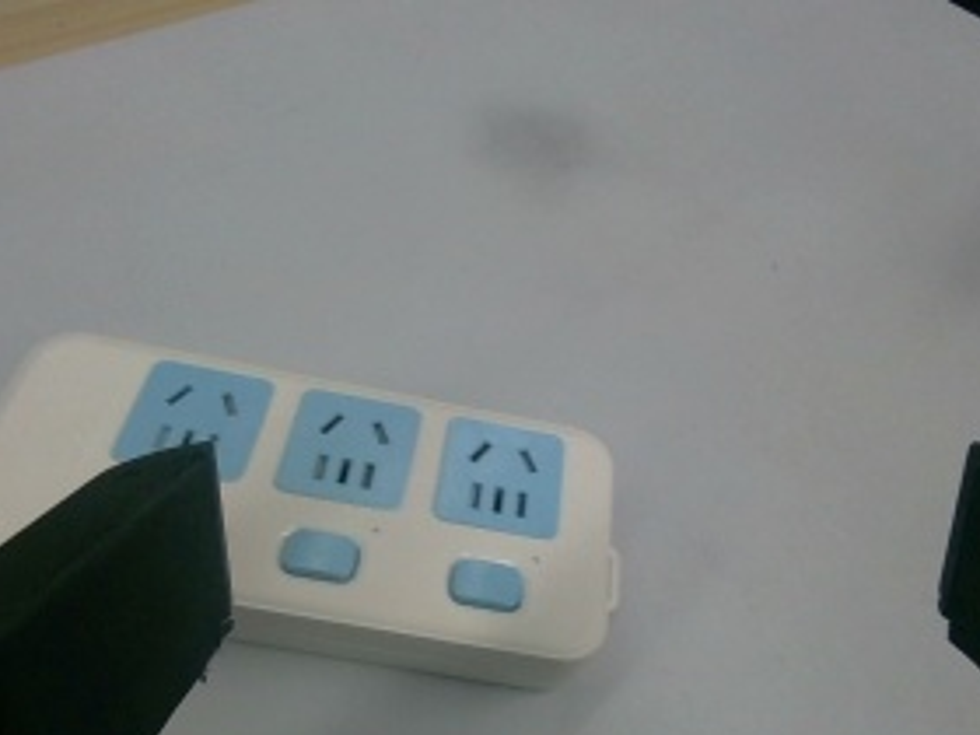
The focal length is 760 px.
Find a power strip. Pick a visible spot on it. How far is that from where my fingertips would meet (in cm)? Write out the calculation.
Where the fingertips would meet: pixel (583, 463), depth ≈ 11.2 cm
Power strip: pixel (418, 509), depth ≈ 20.0 cm
Forward = object depth − fingertip depth = 20.0 − 11.2 = 8.8 cm
Right of the fingertips ≈ -3.5 cm
Down from the fingertips ≈ 1.7 cm
Total distance = √(forward² + right² + down²) = √(8.8² + (-3.5)² + 1.7²) = 9.6 cm
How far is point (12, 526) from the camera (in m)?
0.179
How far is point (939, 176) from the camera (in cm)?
39.8
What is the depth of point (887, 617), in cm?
24.0
